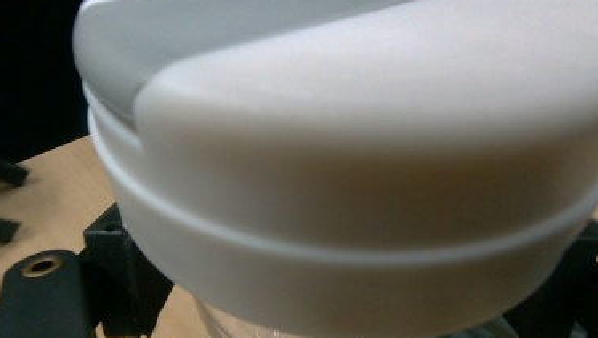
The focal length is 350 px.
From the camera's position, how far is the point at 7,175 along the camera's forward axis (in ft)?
1.182

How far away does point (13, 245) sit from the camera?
305 mm

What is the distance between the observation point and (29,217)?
334mm

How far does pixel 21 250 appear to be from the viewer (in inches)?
11.82

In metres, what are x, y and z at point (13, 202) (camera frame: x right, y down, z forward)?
(-0.301, 0.036, 0.351)

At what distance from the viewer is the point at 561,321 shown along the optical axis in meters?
0.072

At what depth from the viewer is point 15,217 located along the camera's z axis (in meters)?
0.334

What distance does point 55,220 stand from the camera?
12.97 inches

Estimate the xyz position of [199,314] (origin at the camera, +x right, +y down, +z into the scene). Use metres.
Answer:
(-0.073, 0.106, 0.250)

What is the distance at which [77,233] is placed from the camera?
317 millimetres
